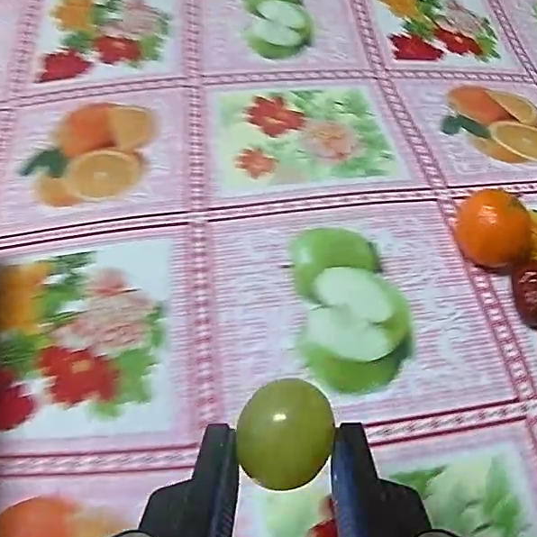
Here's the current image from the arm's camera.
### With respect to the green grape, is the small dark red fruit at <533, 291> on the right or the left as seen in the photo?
right

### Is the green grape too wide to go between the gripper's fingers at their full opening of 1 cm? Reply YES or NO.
YES.

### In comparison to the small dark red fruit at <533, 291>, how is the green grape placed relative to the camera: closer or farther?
closer

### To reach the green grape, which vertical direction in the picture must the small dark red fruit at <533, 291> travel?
down

